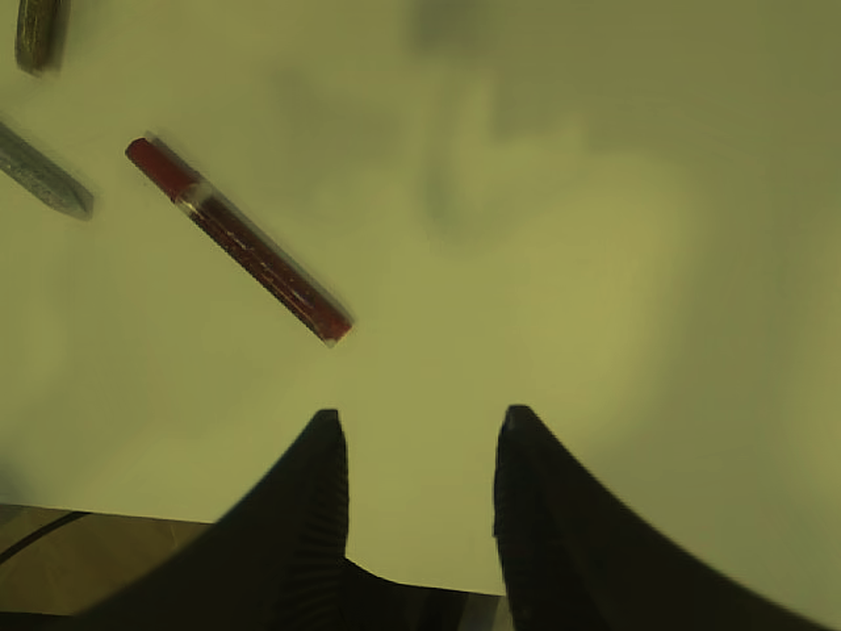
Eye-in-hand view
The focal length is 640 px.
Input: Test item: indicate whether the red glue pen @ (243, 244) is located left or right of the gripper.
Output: left
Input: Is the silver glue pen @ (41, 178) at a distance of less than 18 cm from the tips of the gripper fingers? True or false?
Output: false
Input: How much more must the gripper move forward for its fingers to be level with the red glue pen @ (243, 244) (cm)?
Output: 17.7
